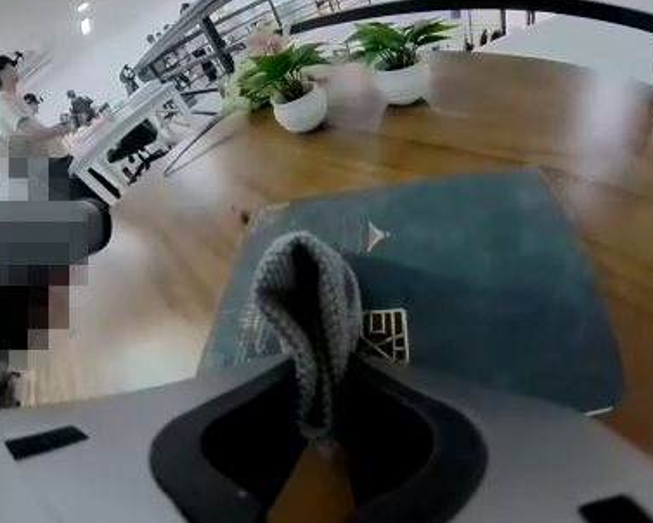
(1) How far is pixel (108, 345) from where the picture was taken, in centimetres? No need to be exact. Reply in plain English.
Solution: The camera sees pixel (108, 345) at a depth of 20 cm.
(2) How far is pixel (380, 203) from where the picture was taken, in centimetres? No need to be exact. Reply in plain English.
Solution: The camera sees pixel (380, 203) at a depth of 16 cm.
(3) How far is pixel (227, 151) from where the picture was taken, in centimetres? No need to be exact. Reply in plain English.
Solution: The camera sees pixel (227, 151) at a depth of 33 cm.
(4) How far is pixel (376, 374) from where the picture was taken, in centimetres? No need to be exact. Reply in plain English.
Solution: The camera sees pixel (376, 374) at a depth of 9 cm.
